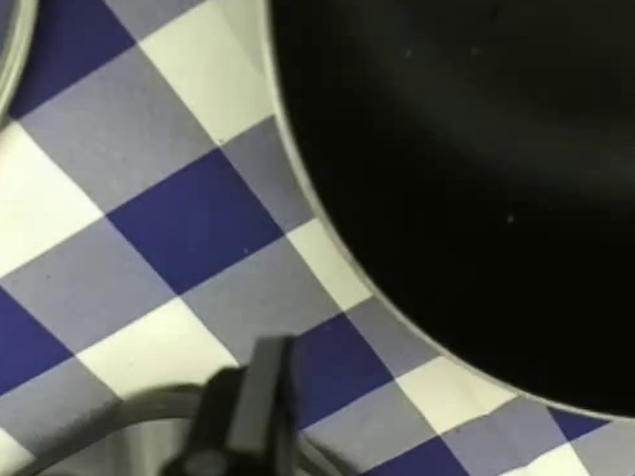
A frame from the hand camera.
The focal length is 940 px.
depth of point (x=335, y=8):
26.6 cm
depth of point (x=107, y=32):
28.4 cm
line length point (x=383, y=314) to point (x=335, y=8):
13.3 cm
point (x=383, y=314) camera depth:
35.8 cm
